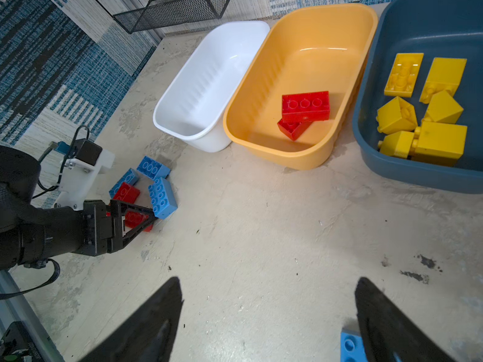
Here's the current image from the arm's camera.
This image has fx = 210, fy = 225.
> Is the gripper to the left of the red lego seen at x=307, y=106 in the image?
yes
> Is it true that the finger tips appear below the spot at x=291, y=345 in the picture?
No.
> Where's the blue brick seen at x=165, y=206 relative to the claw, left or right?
That's left.
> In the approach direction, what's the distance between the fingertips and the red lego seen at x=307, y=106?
The red lego seen at x=307, y=106: 22.3 cm.
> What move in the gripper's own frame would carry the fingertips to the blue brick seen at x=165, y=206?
Move 16.8 cm to the left, 10.7 cm down and 22.4 cm forward.
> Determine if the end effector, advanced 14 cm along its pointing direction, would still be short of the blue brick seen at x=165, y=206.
yes
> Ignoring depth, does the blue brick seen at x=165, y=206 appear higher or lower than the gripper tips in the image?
The blue brick seen at x=165, y=206 is higher in the image.
